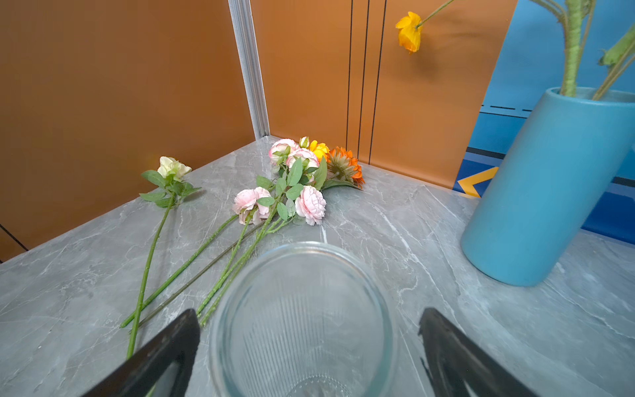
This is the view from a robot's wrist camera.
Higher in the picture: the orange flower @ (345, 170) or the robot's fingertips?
The orange flower @ (345, 170)
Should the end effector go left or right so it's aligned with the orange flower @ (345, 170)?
Right
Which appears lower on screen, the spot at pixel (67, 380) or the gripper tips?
The spot at pixel (67, 380)
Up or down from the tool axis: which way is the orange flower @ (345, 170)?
Down
